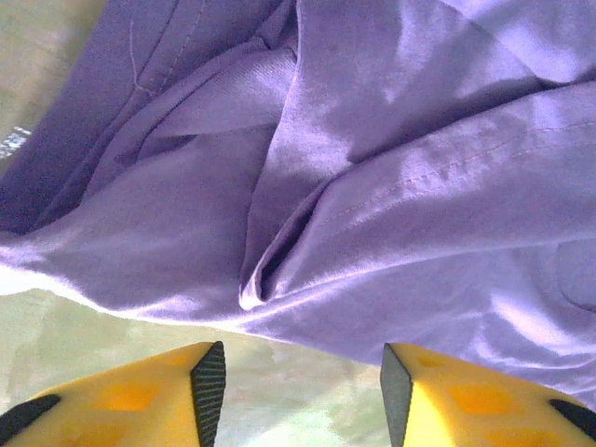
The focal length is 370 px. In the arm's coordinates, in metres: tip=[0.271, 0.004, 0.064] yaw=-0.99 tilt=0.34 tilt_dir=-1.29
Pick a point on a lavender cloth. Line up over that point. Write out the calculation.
Lavender cloth: pixel (331, 176)
Spot straight below the gripper: (261, 236)
Error right in the image ≈ 0.028 m
Error up in the image ≈ 0.017 m
Image right, in the arm's axes = (cos(yaw), sin(yaw)) = (cos(-0.99), sin(-0.99)) = (0.549, -0.836)
Image up, in the arm's axes = (-sin(yaw), cos(yaw)) = (0.836, 0.549)
Move = error right × image right + error up × image up = 0.028 × (0.549, -0.836) + 0.017 × (0.836, 0.549) = (0.030, -0.014) m
Target = tip + move = (0.271, 0.004) + (0.030, -0.014) = (0.301, -0.010) m
Distance to move = √(0.030² + (-0.014)²) = 0.033 m
Lined up to begin with (within 0.02 m)? 0.033 ≥ 0.02, so no
